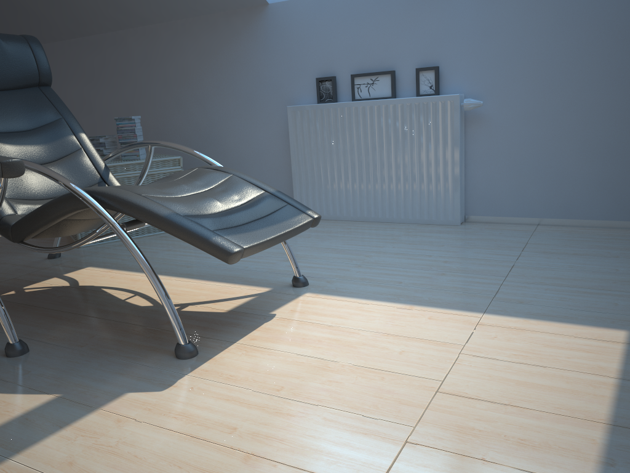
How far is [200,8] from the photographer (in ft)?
13.2

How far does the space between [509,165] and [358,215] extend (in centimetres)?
101

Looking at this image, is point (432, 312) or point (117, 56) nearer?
point (432, 312)

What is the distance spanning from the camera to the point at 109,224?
184 cm

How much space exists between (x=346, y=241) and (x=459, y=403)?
185 centimetres

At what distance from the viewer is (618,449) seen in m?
1.20

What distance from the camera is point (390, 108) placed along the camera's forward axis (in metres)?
3.44

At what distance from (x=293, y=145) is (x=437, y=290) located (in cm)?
190

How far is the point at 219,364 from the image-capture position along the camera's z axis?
1.74 meters

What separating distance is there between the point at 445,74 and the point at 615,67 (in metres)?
0.92

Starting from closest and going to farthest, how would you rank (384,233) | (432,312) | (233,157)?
(432,312), (384,233), (233,157)

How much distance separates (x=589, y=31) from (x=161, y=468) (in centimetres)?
299

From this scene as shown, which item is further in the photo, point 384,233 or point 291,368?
point 384,233

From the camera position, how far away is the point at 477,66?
3.26m

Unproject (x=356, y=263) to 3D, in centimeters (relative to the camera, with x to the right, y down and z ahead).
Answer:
(21, 14, 274)

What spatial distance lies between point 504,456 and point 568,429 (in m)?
0.20

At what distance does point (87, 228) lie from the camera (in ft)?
7.93

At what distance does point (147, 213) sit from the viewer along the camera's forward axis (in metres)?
1.82

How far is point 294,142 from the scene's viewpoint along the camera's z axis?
3836 millimetres

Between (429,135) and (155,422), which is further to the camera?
(429,135)

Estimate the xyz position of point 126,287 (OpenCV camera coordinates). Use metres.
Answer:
(-0.90, 0.24, 2.60)

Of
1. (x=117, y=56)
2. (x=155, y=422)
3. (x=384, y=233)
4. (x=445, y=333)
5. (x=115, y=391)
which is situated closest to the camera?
(x=155, y=422)

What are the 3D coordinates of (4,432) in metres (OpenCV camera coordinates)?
(-0.81, 0.51, 1.43)
